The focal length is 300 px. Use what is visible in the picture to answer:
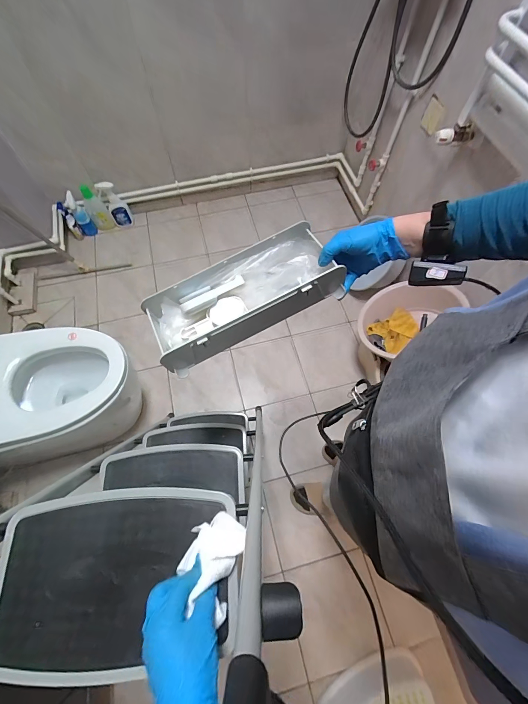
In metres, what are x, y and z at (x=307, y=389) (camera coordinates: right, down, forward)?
(0.199, 0.172, 1.378)

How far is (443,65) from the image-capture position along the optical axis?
101.2cm

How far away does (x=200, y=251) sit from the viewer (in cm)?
173.6

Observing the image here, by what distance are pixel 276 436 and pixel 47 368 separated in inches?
35.52

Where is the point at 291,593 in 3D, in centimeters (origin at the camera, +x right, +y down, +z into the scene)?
(2.2, 19.7, 24.7)

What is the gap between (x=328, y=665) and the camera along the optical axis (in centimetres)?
102.5

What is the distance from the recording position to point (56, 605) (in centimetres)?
36.8

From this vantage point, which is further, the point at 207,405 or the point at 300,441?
the point at 300,441

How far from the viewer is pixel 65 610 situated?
0.366 metres

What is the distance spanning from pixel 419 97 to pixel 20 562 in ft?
5.215

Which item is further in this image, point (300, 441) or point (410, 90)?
point (300, 441)

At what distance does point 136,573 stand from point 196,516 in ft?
0.304

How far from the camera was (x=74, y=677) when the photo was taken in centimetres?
34.4

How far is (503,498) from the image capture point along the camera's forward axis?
0.184 metres

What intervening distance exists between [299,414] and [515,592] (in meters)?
1.171

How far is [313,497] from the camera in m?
1.193

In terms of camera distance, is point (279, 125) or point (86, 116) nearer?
point (86, 116)

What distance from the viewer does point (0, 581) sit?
1.229 ft

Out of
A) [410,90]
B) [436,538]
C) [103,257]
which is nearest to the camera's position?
[436,538]

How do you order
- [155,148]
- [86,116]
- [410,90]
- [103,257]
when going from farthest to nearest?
[103,257], [155,148], [86,116], [410,90]

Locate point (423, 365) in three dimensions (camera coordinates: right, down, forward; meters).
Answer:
(0.153, 0.013, 0.291)

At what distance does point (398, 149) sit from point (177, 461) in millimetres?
1429

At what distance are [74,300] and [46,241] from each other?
0.918ft
